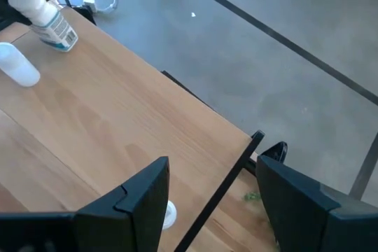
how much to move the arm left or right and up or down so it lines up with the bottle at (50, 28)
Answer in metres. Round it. To point right at the bottle at (50, 28), I need to shift 0.22 m to the left and 0.07 m up.
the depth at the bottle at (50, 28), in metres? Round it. The bottle at (50, 28) sits 0.33 m from the camera.
